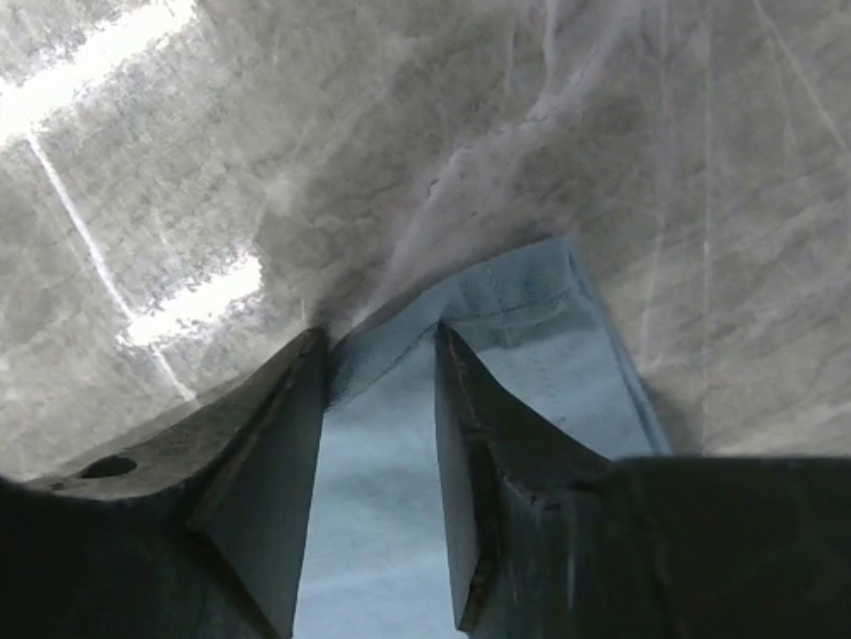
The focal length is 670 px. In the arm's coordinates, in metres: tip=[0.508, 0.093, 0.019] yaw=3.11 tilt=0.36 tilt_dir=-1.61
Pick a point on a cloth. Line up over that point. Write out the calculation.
Cloth: pixel (375, 607)
Spot straight below the gripper: (377, 344)
Error right in the image ≈ -0.003 m
Error up in the image ≈ -0.100 m
Image right, in the arm's axes = (cos(yaw), sin(yaw)) = (cos(3.11), sin(3.11)) = (-1.000, 0.032)
Image up, in the arm's axes = (-sin(yaw), cos(yaw)) = (-0.032, -1.000)
Move = error right × image right + error up × image up = -0.003 × (-1.000, 0.032) + (-0.100) × (-0.032, -1.000) = (0.006, 0.100) m
Goal = tip + move = (0.508, 0.093) + (0.006, 0.100) = (0.514, 0.193) m
Length of the move = √(0.006² + 0.100²) = 0.100 m
Lined up to begin with (within 0.02 m)? 0.100 ≥ 0.02, so no
